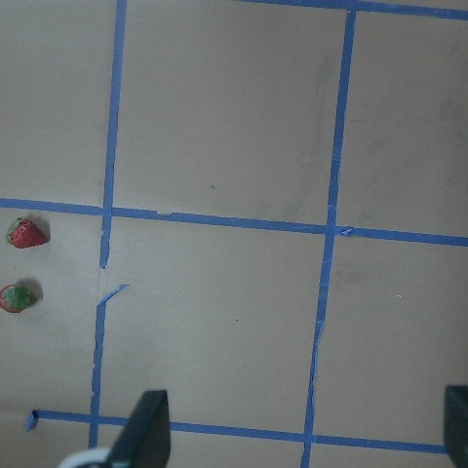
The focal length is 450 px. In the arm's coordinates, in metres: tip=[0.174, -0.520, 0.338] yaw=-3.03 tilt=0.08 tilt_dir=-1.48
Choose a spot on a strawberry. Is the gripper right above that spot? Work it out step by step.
Strawberry: pixel (24, 234)
Spot straight below the gripper: (283, 282)
Error right in the image ≈ -0.267 m
Error up in the image ≈ 0.059 m
Image right, in the arm's axes = (cos(yaw), sin(yaw)) = (cos(-3.03), sin(-3.03)) = (-0.994, -0.111)
Image up, in the arm's axes = (-sin(yaw), cos(yaw)) = (0.111, -0.994)
Move = error right * image right + error up * image up = -0.267 * (-0.994, -0.111) + 0.059 * (0.111, -0.994) = (0.272, -0.029) m
New position = tip + move = (0.174, -0.520) + (0.272, -0.029) = (0.446, -0.549) m
Length of the move = sqrt(0.272^2 + (-0.029)^2) = 0.274 m
Lined up (within 0.02 m)? 0.274 >= 0.02, so no
